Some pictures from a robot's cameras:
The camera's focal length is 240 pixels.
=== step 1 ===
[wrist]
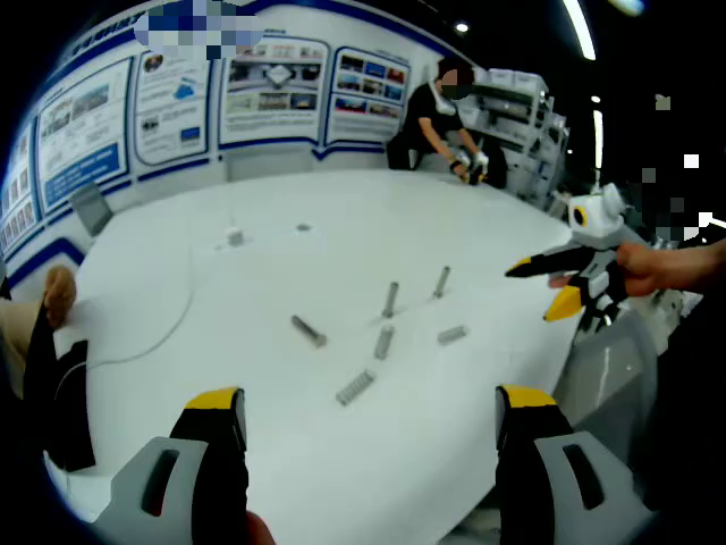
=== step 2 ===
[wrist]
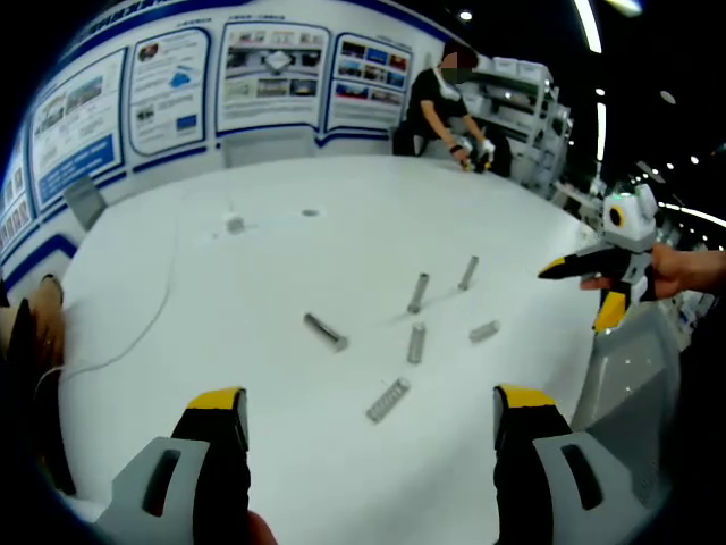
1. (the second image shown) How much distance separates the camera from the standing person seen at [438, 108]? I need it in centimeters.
117.1 centimetres
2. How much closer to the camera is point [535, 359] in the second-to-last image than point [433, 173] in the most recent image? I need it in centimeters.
72.3 centimetres
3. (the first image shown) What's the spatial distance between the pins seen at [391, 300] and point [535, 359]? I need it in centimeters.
26.3 centimetres
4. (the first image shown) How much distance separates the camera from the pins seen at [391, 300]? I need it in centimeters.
33.6 centimetres
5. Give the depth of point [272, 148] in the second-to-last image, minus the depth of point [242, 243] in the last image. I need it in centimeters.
51.9 centimetres
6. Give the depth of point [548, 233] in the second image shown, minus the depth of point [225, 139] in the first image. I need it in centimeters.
-79.4 centimetres
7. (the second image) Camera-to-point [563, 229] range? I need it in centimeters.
80.3 centimetres
